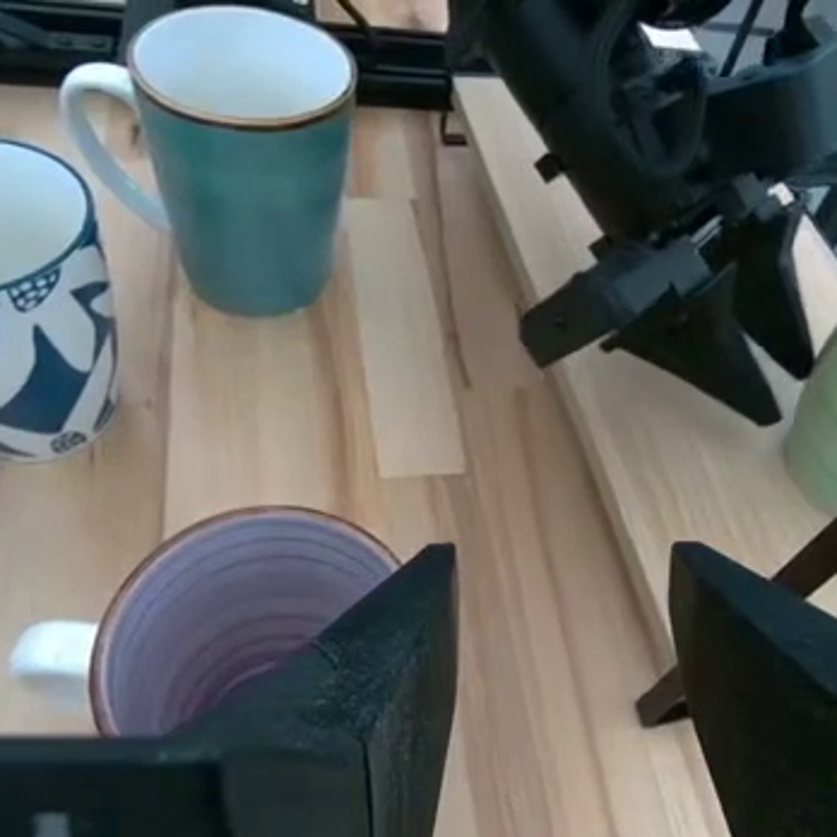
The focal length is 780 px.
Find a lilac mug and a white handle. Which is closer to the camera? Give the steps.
Lilac mug: pixel (251, 580), depth ≈ 23.8 cm
White handle: pixel (54, 648), depth ≈ 20.9 cm
Depths: 20.9 < 23.8
Answer: white handle
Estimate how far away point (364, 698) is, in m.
0.063
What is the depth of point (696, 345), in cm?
32.2
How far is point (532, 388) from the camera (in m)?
0.415
